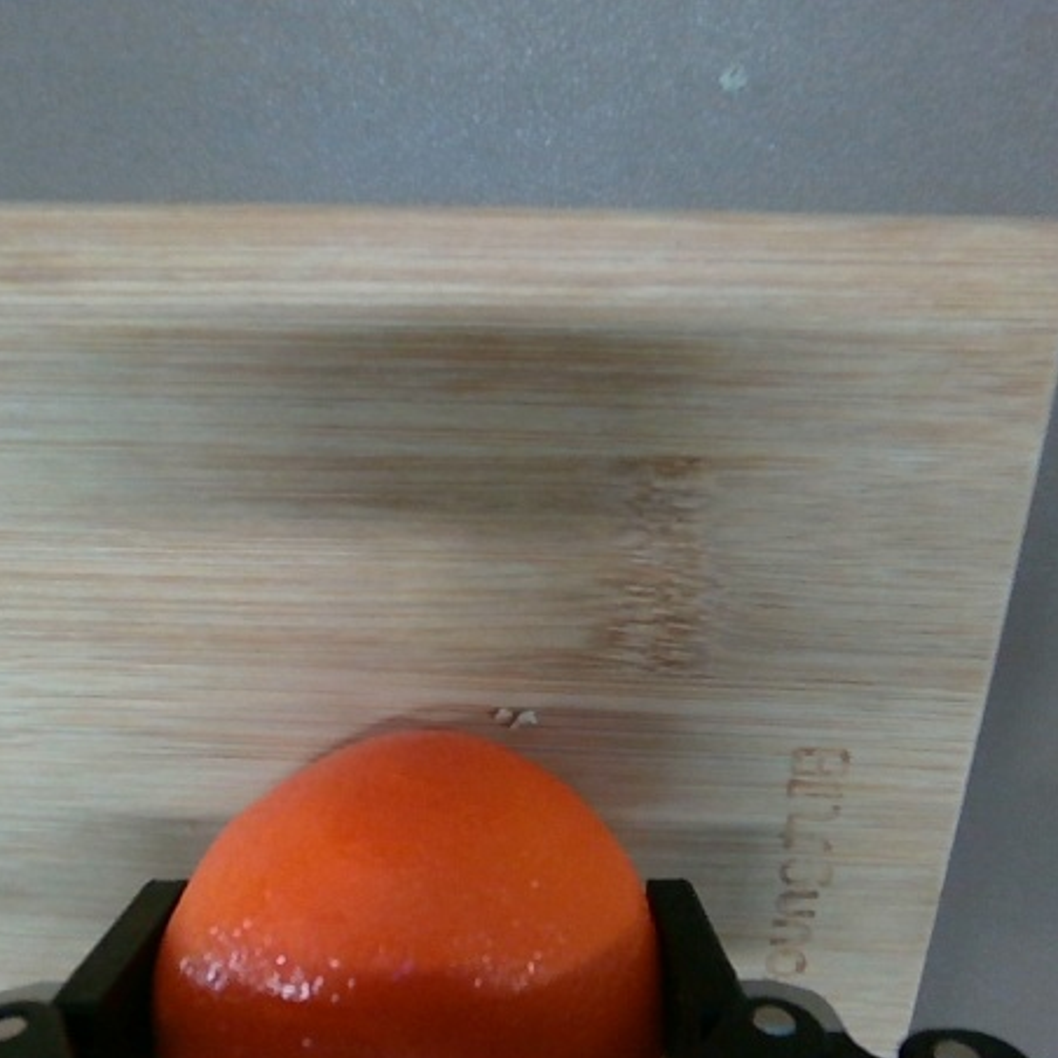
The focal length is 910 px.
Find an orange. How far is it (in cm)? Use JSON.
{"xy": [413, 939], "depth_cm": 11.3}
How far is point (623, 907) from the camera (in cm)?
12.7
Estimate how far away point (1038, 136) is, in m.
0.133
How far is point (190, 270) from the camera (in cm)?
13.3
